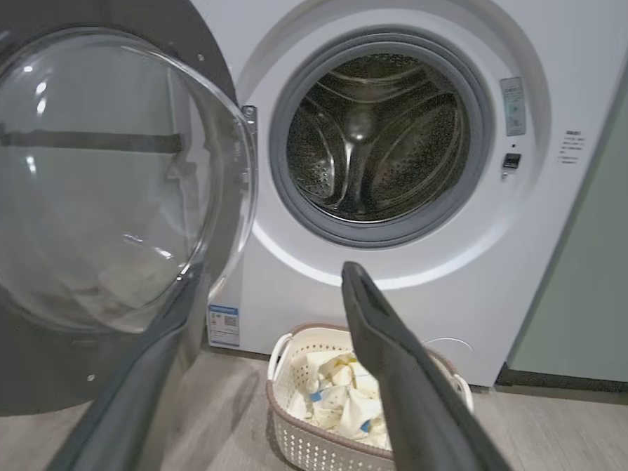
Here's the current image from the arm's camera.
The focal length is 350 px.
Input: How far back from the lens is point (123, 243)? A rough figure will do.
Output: Around 32 centimetres.
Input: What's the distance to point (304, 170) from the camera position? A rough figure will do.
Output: 60 centimetres from the camera.
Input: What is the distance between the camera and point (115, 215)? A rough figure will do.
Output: About 30 centimetres from the camera.
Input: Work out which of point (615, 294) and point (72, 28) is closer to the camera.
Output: Point (72, 28) is closer.
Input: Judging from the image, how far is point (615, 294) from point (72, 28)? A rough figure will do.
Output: They're about 79 centimetres apart.
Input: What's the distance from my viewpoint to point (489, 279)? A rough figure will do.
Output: Approximately 59 centimetres.
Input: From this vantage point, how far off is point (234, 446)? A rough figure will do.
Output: 59 centimetres.
